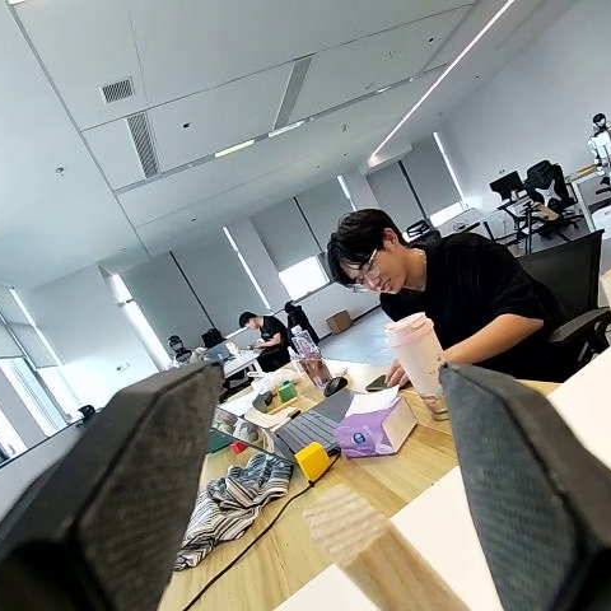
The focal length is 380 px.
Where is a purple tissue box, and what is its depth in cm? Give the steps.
Position in the image: (376, 433)
Opposite edges: (340, 445), (415, 417)
Size in the image = √((415 - 340)² + (445 - 417)²) = 80 px
Physical size ≈ 14.5 cm
Depth = focal length × physical size / size in the image = 380 × 14.5 / 80 = 68.9 cm
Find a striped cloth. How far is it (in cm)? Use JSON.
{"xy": [231, 502], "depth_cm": 71.9}
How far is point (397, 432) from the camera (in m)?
0.662
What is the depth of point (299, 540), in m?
0.546
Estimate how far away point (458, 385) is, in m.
0.086
